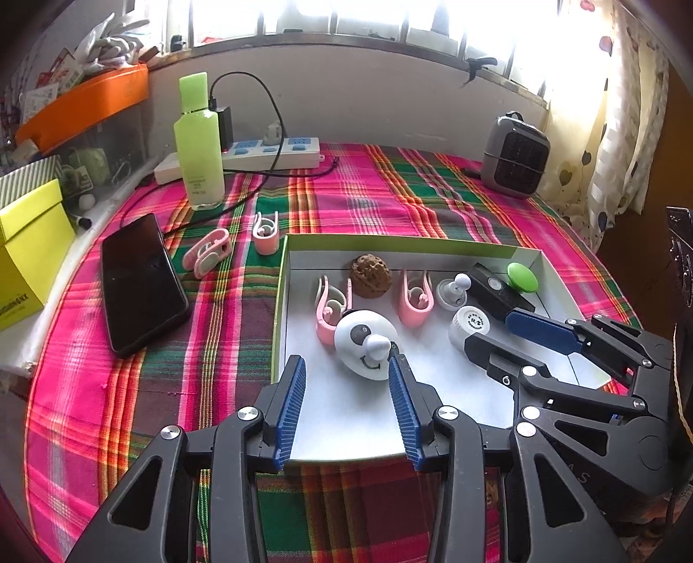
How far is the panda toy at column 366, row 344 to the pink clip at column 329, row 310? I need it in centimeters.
about 3.5 centimeters
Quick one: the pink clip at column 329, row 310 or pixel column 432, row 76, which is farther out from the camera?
pixel column 432, row 76
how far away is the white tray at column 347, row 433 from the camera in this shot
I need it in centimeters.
about 13.2 centimeters
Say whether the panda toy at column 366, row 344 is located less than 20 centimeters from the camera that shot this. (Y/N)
Y
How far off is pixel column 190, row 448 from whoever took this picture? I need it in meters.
about 0.062 meters
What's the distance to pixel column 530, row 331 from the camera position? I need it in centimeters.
about 14.4 centimeters
